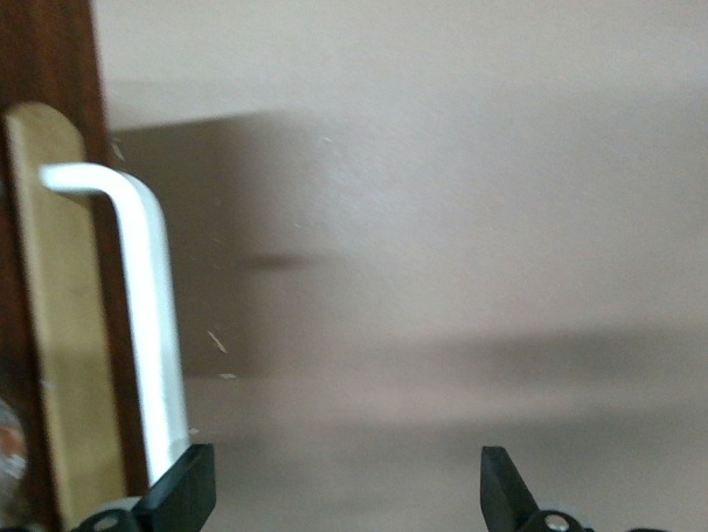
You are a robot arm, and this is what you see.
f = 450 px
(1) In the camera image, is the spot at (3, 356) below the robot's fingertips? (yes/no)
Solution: No.
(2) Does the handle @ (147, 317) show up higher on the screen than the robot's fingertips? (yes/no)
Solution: Yes.
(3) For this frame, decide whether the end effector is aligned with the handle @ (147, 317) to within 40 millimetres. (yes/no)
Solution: No
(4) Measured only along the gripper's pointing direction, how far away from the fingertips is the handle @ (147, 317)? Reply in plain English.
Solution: Roughly 8 millimetres.
